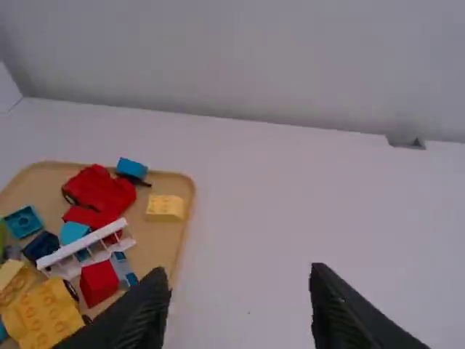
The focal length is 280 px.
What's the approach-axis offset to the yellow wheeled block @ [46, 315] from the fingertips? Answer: Around 0.118 m
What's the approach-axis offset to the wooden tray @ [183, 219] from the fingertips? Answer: Around 0.251 m
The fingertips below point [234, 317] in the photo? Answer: No
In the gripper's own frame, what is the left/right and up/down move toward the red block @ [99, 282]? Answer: Left 0.148 m, then down 0.159 m
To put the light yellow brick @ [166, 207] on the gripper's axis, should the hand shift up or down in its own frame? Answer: Down
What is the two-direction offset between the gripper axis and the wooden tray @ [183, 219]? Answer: Left 0.076 m, then down 0.148 m
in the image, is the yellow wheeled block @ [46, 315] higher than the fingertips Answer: No
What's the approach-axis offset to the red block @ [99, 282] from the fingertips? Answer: Around 0.149 m
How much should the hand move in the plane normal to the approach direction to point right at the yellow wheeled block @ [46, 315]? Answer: Left 0.190 m, then down 0.171 m
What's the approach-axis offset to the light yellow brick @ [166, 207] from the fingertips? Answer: Around 0.250 m
